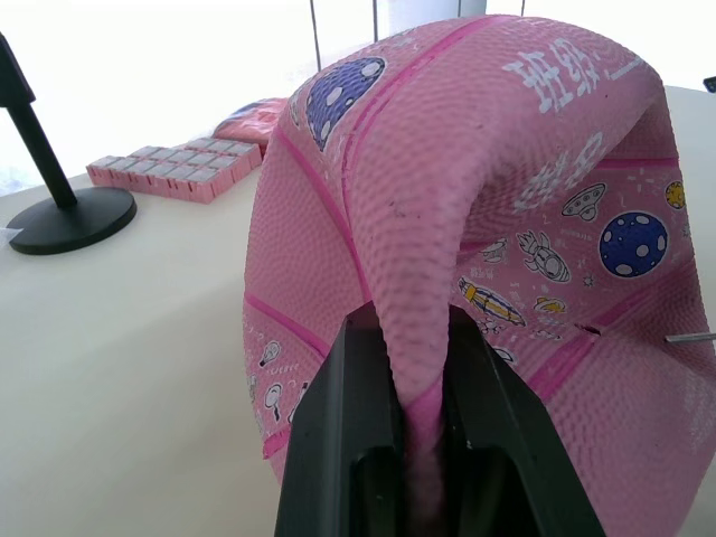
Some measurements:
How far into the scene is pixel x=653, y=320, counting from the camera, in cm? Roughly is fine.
15 centimeters.
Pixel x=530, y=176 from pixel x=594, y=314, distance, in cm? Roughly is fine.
9 centimeters.
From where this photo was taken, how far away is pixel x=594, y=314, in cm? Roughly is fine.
15 centimeters.
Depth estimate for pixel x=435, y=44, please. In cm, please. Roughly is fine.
9 centimeters.
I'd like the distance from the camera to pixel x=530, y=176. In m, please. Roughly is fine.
0.08 meters.
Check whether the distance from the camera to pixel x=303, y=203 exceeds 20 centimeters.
No.
